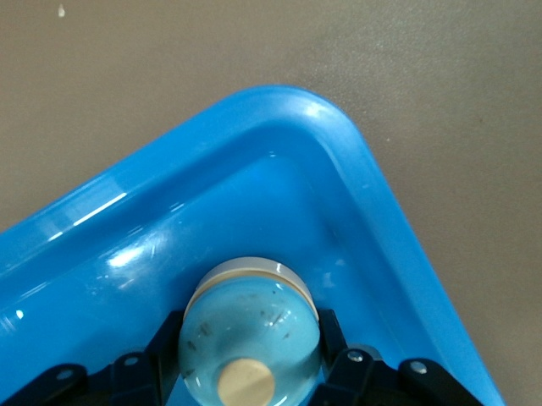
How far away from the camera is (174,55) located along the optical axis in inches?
5.70

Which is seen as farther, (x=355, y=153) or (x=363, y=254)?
(x=363, y=254)

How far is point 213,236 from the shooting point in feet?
0.497

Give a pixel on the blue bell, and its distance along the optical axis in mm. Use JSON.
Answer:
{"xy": [251, 334], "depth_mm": 114}

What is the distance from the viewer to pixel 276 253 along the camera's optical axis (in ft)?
0.499

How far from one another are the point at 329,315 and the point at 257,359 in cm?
4.5

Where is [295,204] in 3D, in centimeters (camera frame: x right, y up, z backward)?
(1.0, 0.0, -14.9)

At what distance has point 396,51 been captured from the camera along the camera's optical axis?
14.4 cm

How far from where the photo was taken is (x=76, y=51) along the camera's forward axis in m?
0.145

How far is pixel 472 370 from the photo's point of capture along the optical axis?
0.415ft

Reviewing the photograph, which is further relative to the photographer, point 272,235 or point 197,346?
point 272,235

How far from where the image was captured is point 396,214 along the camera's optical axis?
0.391 ft

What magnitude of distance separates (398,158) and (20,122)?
174 mm

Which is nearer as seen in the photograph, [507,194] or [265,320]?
[265,320]

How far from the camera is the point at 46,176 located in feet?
0.497

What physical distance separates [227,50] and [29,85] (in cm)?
9.1

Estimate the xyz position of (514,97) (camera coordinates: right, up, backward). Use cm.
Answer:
(10.9, 4.8, -14.6)

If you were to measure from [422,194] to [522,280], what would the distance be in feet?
0.216
